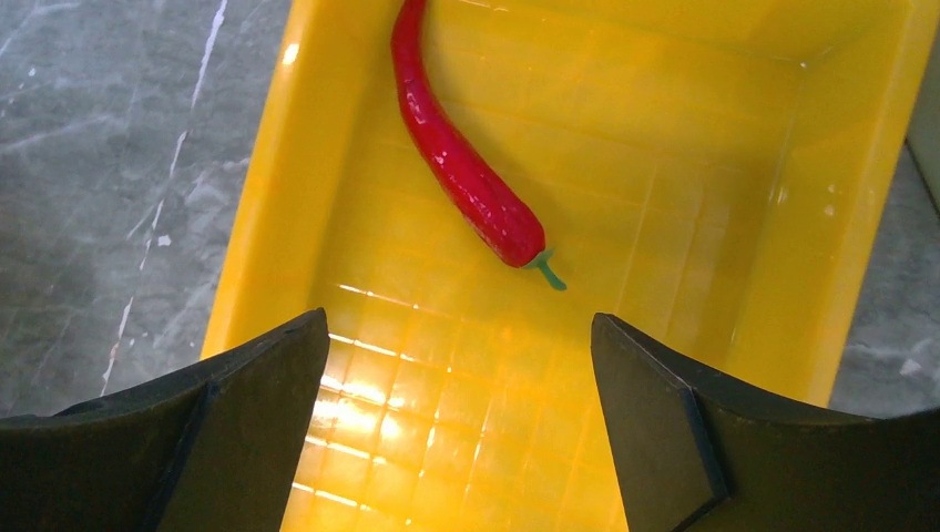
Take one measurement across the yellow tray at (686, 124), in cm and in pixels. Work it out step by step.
Actual span ≈ 25.1 cm
Edge pixels: (225, 266), (864, 266)
Span in pixels = 864 - 225 = 639 px
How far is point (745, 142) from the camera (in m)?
0.24
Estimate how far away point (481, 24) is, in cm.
25.2
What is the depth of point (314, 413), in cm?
25.9
